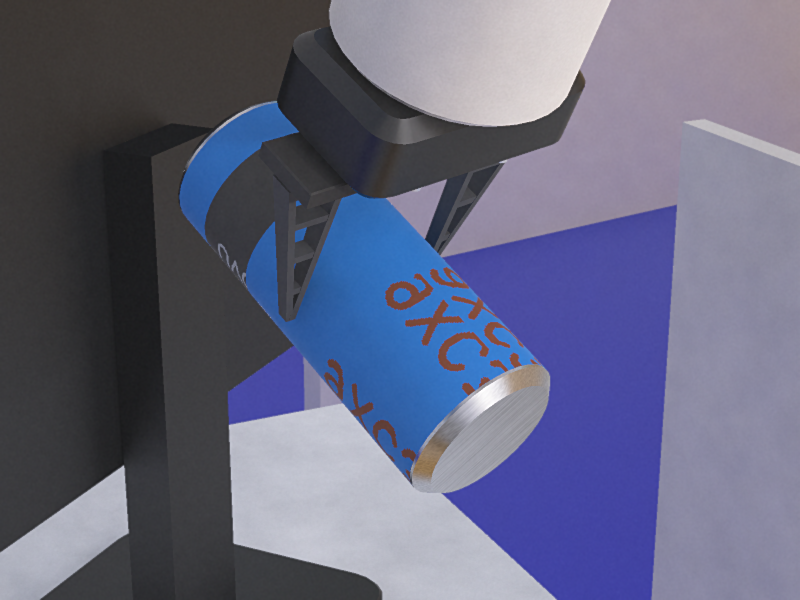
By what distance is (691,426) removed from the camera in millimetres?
1244

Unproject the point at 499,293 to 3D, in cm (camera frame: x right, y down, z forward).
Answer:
(23.0, -1.5, 365.9)

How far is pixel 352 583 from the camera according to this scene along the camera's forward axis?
0.875 metres

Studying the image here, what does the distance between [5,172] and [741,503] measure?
2.383 ft

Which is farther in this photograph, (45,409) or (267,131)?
(45,409)

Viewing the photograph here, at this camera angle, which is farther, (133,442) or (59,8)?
(133,442)

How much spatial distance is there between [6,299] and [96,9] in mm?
131

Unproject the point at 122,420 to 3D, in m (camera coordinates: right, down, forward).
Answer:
(-0.130, 0.057, 0.743)

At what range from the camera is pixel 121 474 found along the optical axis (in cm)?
102.1

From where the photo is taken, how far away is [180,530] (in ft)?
2.490

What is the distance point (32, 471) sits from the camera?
68.8 cm

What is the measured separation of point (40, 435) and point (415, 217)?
10.318 ft

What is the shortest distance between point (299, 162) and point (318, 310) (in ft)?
0.203

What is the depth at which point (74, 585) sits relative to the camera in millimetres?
872

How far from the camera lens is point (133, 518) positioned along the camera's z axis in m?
0.759

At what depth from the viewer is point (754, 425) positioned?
1168 mm

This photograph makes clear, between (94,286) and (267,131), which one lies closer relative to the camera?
(267,131)
